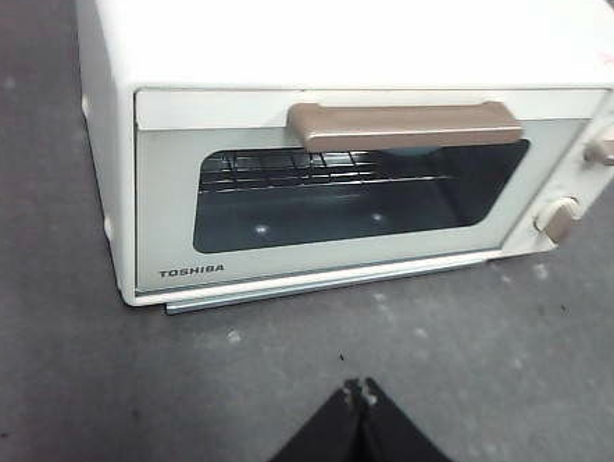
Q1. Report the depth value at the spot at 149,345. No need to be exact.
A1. 432 mm

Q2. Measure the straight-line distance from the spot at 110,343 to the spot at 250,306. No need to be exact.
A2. 99 mm

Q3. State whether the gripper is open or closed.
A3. The gripper appears to be closed.

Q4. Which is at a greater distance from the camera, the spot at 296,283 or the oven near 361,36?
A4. The spot at 296,283

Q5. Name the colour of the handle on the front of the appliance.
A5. Brownish tan

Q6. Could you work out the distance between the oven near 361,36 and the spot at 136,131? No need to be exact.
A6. 133 mm

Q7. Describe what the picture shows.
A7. A white Toshiba toaster oven with its door shut sits on a dark grey surface, with the dark tip of a gripper visible at the bottom edge.

